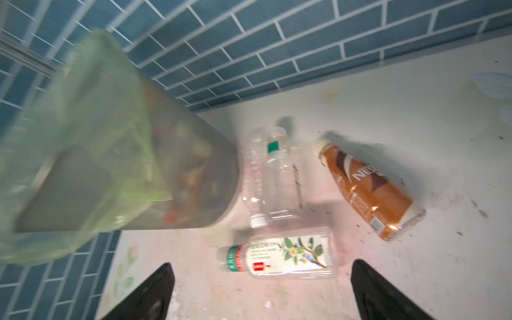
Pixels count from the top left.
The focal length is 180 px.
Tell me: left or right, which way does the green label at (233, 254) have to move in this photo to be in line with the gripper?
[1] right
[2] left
[1] right
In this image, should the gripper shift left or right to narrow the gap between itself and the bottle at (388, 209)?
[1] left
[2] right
[2] right
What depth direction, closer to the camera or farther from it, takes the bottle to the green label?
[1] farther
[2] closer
[1] farther
